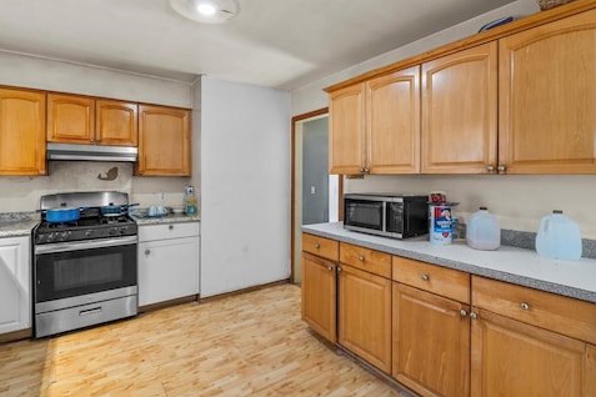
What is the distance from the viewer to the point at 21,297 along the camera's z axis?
2.54m

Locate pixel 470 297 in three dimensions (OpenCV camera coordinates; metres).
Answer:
(0.86, 0.49, 1.71)

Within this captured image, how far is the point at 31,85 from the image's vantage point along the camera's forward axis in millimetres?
2782

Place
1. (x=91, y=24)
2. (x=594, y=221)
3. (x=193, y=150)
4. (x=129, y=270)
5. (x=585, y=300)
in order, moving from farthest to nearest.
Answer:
(x=193, y=150) → (x=129, y=270) → (x=91, y=24) → (x=594, y=221) → (x=585, y=300)

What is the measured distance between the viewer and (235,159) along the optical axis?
365 centimetres

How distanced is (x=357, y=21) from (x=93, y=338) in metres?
3.26

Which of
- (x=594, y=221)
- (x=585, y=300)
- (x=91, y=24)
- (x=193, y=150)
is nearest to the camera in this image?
(x=585, y=300)

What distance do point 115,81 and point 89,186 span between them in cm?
113

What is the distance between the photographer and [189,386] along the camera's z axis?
2163 millimetres

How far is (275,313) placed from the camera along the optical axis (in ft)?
10.7

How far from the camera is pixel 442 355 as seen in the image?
6.04ft

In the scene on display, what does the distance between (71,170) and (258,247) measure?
2147 mm

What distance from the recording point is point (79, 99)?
9.76 feet

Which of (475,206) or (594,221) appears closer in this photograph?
(594,221)

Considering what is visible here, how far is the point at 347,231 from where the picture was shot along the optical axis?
2568 millimetres

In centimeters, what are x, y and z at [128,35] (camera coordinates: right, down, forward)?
(-134, -129, 239)

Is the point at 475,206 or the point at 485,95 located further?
the point at 475,206

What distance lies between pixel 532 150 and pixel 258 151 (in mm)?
2714

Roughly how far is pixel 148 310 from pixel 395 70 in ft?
10.3

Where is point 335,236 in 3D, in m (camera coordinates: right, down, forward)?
(0.27, 0.27, 2.47)

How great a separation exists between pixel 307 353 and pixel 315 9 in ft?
8.14

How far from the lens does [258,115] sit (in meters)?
3.79

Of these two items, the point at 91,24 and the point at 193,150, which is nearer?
the point at 91,24
